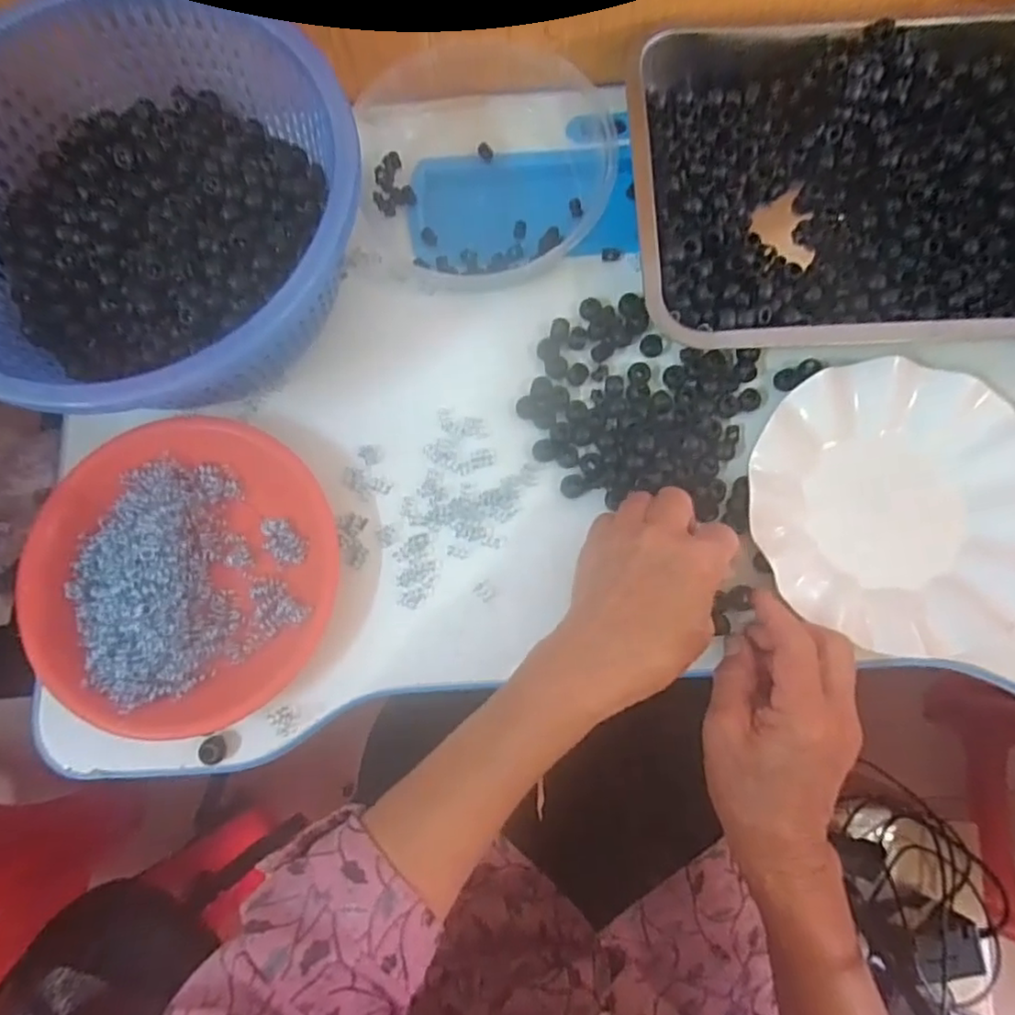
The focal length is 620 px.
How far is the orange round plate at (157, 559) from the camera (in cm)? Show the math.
Endpoints: (16, 578), (338, 578)
Actual size ≈ 20.2 cm
Apparent size = 338 − 16 = 322 px
Distance from the camera = focal length × actual size ÷ apparent size = 620 × 20.2 ÷ 322 = 38.9 cm
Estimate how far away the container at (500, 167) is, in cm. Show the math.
Endpoints: (363, 165), (617, 165)
Actual size ≈ 18.0 cm
Apparent size = 617 − 363 = 254 px
Distance from the camera = focal length × actual size ÷ apparent size = 620 × 18.0 ÷ 254 = 43.9 cm
